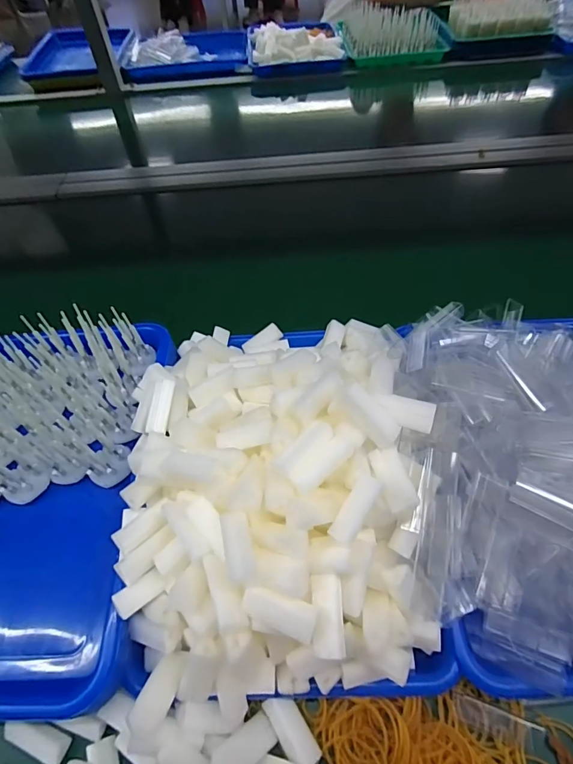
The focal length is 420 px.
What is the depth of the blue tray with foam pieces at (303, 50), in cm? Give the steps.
Opposite edges: (247, 53), (343, 46)
True size ≈ 25.5 cm
Apparent size = √((343 - 247)² + (53 - 46)²) = 96 px
Distance from the camera = focal length · true size / apparent size = 420 · 25.5 / 96 = 111.6 cm
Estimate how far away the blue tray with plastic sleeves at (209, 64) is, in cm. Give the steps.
Opposite edges: (121, 69), (247, 57)
True size ≈ 34.2 cm
Apparent size = √((247 - 121)² + (69 - 57)²) = 127 px
Distance from the camera = focal length · true size / apparent size = 420 · 34.2 / 127 = 113.1 cm
